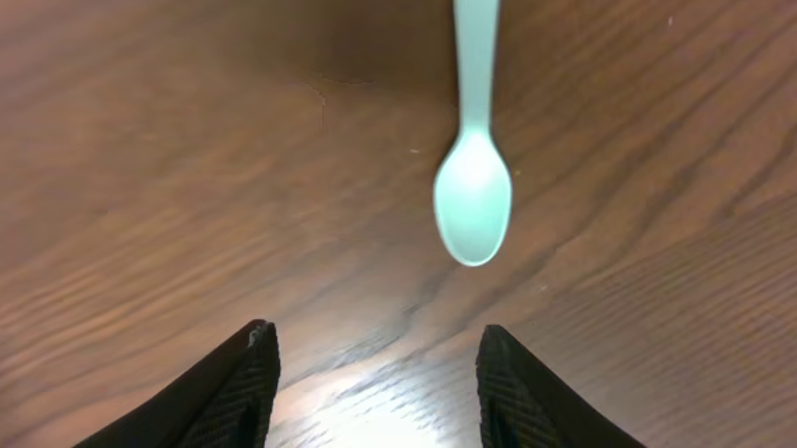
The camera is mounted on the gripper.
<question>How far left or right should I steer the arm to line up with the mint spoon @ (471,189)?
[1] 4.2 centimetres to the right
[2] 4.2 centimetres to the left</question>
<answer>[1] 4.2 centimetres to the right</answer>
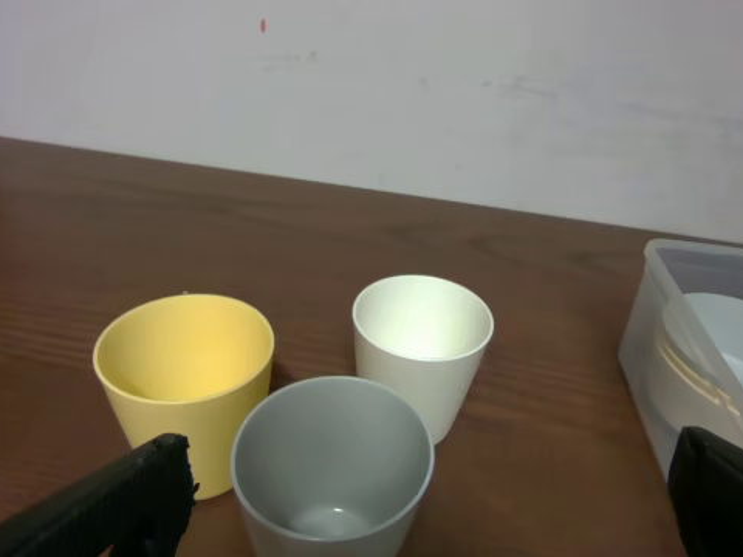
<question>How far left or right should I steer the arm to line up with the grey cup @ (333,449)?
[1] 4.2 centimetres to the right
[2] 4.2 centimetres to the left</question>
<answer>[2] 4.2 centimetres to the left</answer>
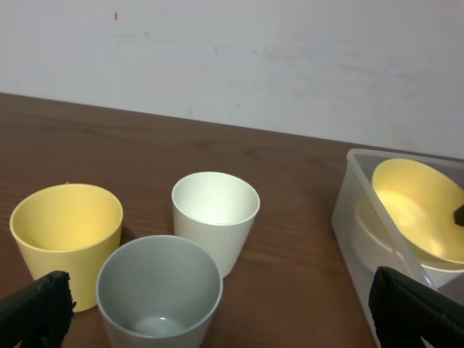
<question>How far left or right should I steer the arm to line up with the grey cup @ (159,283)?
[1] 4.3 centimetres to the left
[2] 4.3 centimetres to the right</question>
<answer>[1] 4.3 centimetres to the left</answer>
